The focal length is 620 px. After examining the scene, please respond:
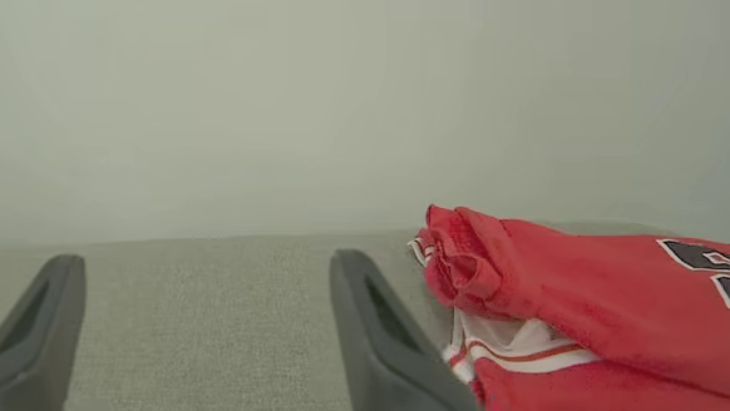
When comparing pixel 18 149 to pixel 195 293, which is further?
pixel 18 149

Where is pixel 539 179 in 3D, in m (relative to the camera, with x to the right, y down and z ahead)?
(0.156, -0.022, 0.614)

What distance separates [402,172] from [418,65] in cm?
9.6

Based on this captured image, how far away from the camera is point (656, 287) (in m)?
0.338

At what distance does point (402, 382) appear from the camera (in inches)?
3.32

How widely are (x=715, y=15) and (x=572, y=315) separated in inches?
15.60

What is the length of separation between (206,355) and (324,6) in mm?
330

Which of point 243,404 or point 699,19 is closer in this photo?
point 243,404

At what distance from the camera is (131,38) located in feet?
1.651

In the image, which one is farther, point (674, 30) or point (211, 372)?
point (674, 30)

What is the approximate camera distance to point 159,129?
53.7 cm

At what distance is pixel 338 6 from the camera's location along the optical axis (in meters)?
0.525

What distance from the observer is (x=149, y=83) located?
1.708 ft

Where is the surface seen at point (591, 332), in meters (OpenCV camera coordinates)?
(0.099, 0.057, 0.297)

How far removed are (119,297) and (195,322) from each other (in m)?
0.056

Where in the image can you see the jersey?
[656, 322]

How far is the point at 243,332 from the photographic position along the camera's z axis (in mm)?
320

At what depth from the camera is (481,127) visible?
1.922ft
